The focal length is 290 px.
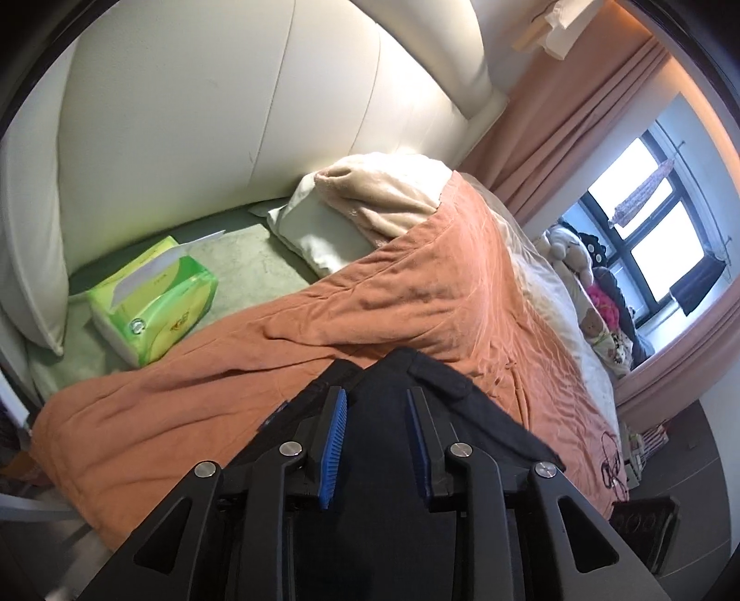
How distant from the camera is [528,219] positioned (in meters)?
1.279

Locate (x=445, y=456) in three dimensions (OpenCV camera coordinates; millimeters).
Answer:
(21, 39, 74)

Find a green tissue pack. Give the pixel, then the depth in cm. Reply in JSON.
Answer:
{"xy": [153, 301], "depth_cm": 19.4}

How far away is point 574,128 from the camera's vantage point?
86.9 centimetres

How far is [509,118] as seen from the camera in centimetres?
100.8

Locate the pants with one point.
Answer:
(384, 444)

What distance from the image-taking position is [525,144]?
104.0cm

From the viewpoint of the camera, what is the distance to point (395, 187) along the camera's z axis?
1.267 feet

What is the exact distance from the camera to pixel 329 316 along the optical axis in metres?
0.354

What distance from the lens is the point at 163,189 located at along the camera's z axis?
0.203 meters

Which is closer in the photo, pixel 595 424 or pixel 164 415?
pixel 164 415

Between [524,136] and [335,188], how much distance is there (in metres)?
1.252

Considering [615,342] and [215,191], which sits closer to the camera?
[215,191]

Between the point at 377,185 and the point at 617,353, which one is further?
the point at 617,353

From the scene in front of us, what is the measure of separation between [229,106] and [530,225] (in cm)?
151.2

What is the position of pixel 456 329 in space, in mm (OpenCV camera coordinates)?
(128, 14, 421)

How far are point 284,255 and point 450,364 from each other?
31.7 cm

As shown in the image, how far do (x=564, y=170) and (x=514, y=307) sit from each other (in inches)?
35.48

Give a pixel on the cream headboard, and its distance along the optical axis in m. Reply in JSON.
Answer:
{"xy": [208, 116], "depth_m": 0.182}

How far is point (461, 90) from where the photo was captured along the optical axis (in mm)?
680
